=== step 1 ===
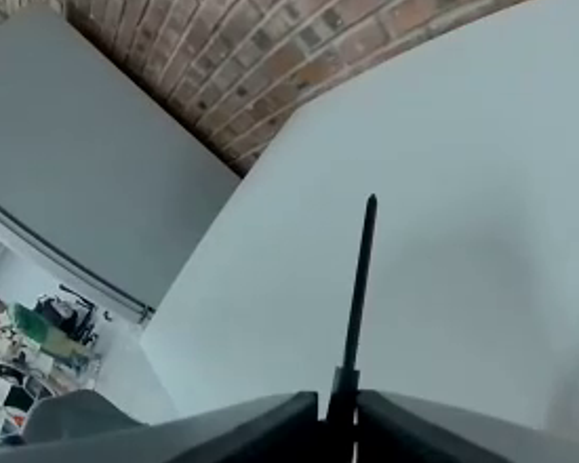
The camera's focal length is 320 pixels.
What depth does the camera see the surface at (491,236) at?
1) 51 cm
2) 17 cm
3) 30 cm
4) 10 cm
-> 2
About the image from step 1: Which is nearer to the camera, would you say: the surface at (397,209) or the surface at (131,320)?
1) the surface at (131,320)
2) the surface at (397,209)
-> 2
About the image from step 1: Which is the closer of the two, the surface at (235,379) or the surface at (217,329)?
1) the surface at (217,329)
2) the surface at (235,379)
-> 2
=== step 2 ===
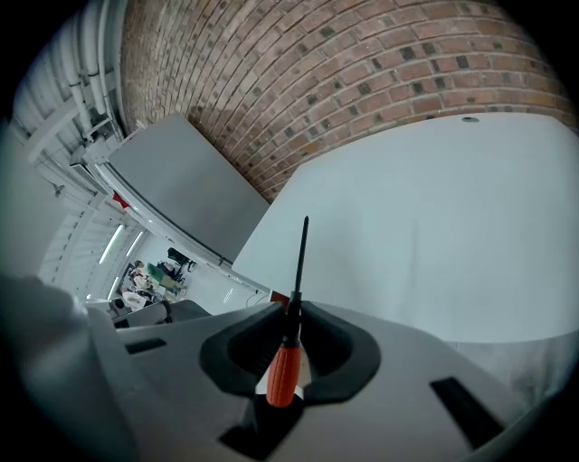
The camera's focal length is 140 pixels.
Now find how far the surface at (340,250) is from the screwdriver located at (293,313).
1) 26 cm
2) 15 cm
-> 2
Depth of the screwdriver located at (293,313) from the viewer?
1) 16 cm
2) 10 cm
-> 2
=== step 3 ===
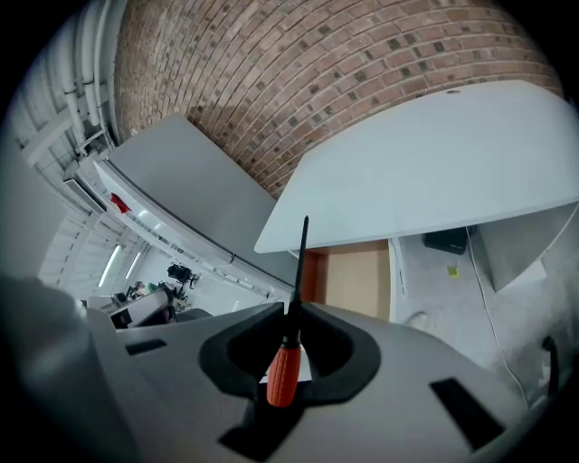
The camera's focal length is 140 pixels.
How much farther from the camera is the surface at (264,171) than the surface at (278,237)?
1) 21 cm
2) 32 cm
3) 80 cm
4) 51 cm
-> 4
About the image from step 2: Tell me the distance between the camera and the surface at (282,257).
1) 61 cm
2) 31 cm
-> 2
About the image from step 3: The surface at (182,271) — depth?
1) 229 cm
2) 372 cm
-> 2
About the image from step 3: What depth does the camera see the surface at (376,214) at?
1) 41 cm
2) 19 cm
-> 2
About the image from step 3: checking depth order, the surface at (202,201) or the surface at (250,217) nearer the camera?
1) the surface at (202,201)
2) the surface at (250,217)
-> 1
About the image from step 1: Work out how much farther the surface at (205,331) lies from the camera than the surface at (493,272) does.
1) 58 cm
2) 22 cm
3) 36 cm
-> 2
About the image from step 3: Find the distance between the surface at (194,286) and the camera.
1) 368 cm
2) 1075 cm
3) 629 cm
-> 1
